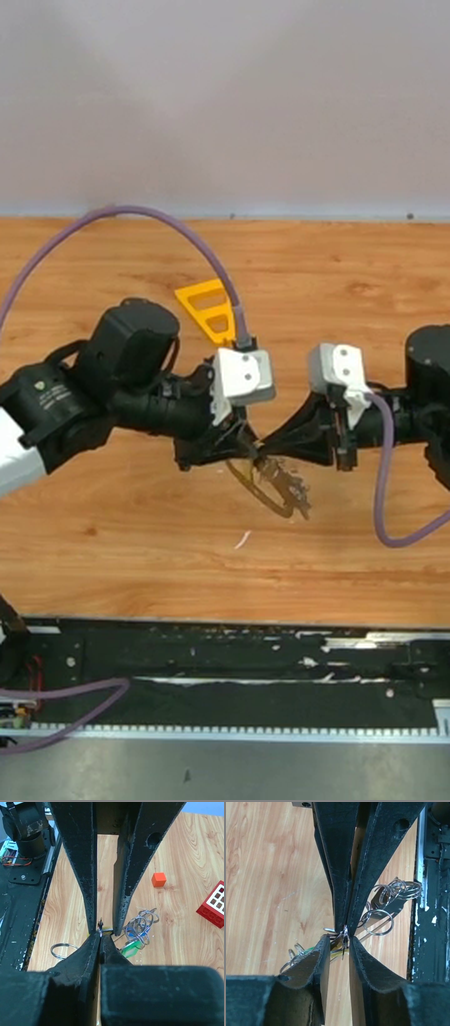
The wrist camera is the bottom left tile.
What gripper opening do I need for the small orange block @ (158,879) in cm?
3.5cm
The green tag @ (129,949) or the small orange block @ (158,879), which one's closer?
The green tag
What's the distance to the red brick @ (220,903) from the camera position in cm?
43.2cm
